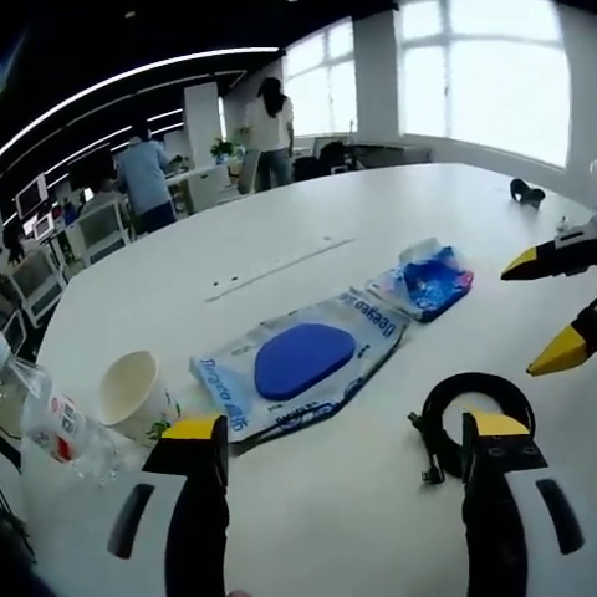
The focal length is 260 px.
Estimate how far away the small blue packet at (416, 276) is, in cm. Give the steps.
Physical size ≈ 8.8 cm
Edge pixels: (399, 257), (446, 309)
Apparent size = √((446 − 399)² + (309 − 257)²) = 70 px
Depth = focal length × physical size / apparent size = 260 × 8.8 / 70 = 32.7 cm
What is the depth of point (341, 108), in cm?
278.0
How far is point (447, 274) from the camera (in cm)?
35.7
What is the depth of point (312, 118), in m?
3.244
